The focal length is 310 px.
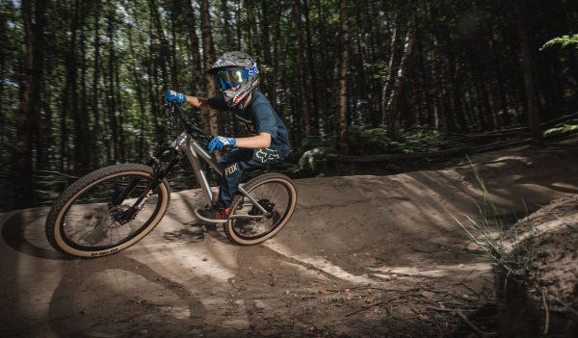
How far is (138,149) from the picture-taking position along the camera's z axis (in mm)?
22469

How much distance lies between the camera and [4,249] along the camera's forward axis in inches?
131

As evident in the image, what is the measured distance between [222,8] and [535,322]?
18743mm

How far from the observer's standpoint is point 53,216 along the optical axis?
2988 millimetres

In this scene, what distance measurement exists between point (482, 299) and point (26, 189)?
7.83m

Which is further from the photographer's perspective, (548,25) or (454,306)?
(548,25)

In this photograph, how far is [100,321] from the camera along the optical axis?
2.46 metres

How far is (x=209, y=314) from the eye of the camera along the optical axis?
2594mm

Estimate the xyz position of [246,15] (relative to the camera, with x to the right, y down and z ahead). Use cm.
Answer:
(-284, -1013, 2081)

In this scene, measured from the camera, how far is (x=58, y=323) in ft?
7.89

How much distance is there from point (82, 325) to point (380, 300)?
7.77 ft

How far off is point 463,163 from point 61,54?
1511cm

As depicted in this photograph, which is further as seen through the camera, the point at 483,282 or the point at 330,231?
the point at 330,231

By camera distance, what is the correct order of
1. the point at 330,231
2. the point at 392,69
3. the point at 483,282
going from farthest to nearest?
the point at 392,69, the point at 330,231, the point at 483,282

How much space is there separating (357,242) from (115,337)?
3.26 metres

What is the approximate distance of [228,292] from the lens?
3090 mm

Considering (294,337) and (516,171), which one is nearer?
(294,337)

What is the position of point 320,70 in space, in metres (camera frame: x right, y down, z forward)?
(1.98, -6.23, 19.94)

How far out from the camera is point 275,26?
714 inches

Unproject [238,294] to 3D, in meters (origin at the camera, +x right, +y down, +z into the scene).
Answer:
(-0.49, 1.22, 3.05)

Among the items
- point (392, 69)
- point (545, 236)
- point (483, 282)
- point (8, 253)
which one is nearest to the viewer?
point (545, 236)

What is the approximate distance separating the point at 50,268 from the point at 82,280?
0.44m

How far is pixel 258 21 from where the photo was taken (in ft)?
67.1
